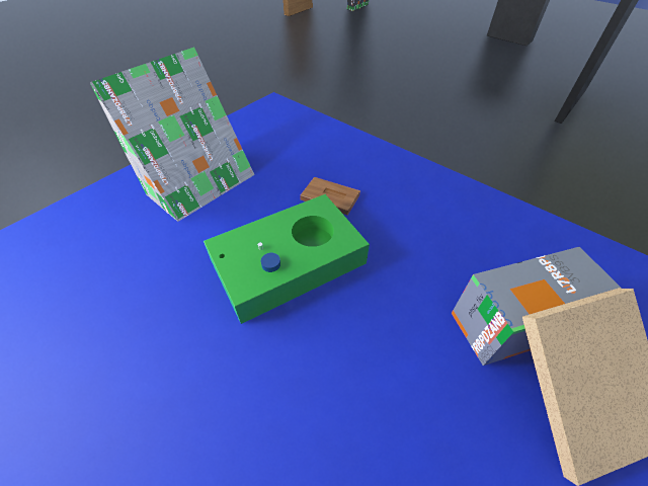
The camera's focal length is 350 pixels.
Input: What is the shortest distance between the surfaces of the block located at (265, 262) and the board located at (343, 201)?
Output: 10 millimeters
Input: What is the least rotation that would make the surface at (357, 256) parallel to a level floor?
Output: 90 degrees
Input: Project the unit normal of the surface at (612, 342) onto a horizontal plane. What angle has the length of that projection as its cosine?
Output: 54 degrees
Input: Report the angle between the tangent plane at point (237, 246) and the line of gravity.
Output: 90 degrees
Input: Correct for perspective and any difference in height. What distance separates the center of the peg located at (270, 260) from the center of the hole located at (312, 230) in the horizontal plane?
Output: 64 millimeters
